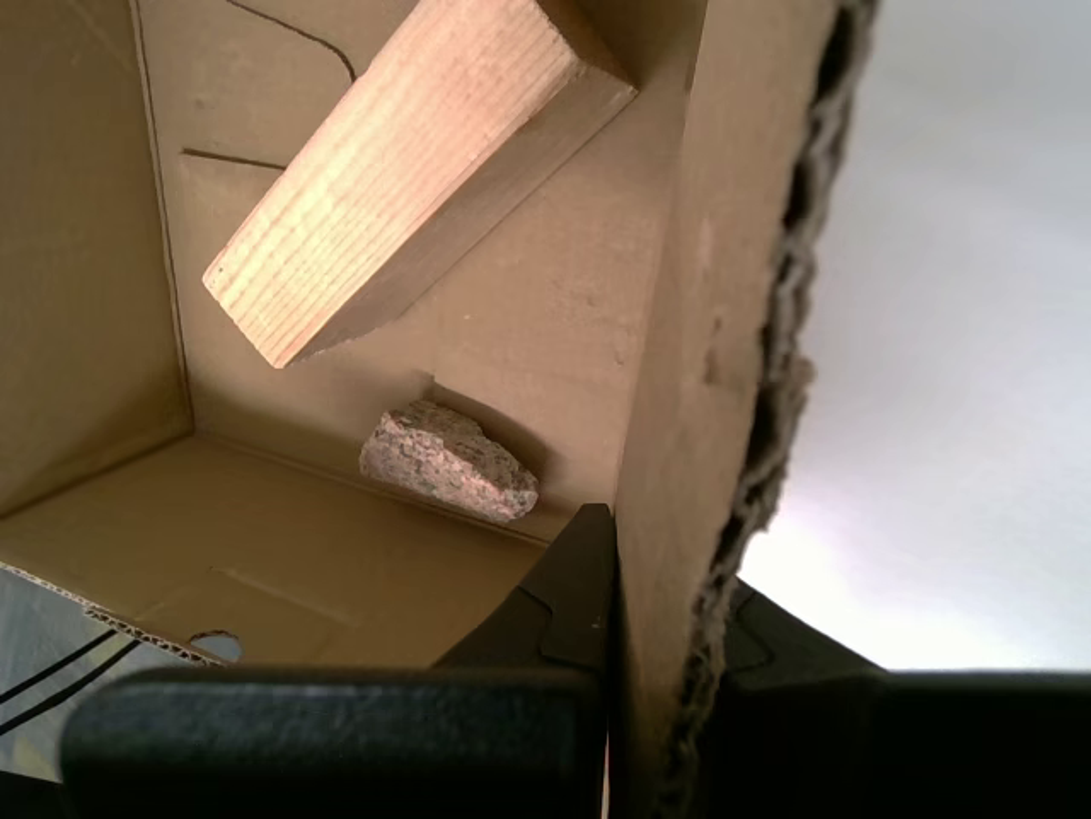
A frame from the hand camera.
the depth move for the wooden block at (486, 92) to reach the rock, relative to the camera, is farther
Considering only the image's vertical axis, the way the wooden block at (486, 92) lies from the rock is up.
